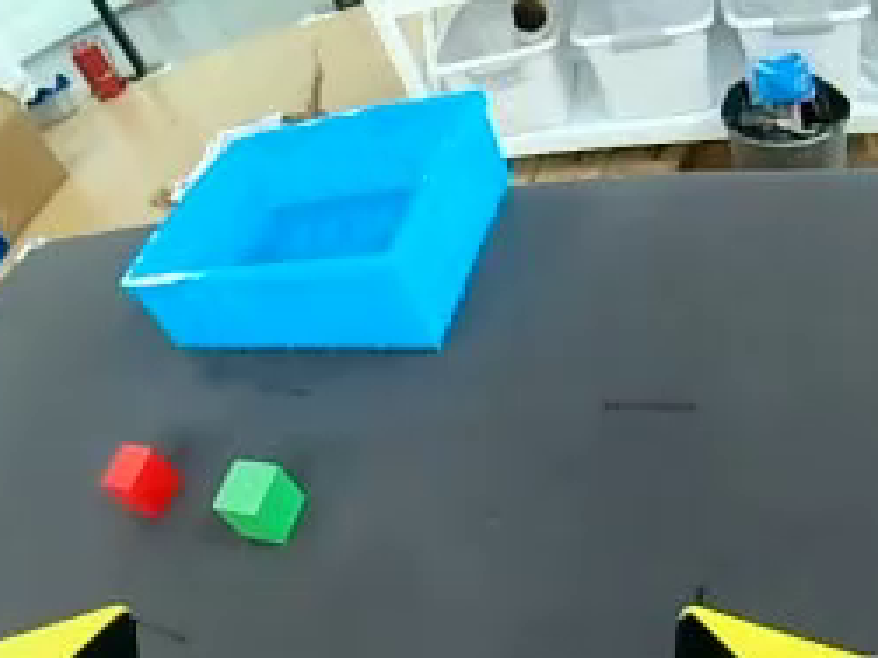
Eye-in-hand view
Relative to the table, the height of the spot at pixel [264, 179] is 3.2 centimeters.
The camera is 27.6 centimeters above the table.
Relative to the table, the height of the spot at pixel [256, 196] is 2.3 centimeters.
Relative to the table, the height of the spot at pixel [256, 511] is 2.6 centimeters.
